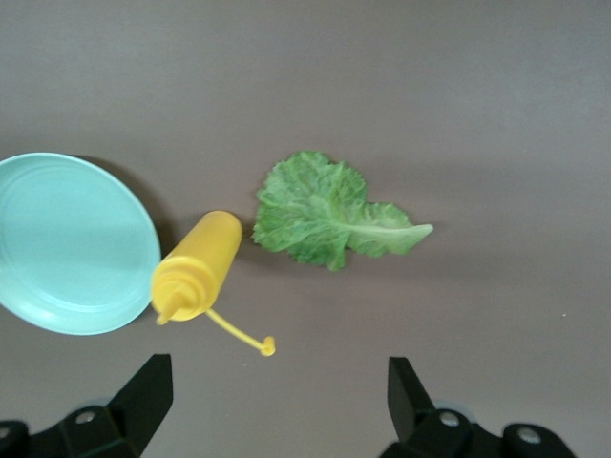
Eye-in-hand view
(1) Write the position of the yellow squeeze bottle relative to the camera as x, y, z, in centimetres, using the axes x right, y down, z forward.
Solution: (-8.0, 3.2, 25.1)
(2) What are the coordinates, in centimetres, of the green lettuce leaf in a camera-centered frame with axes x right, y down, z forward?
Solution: (0.8, -1.6, 37.0)
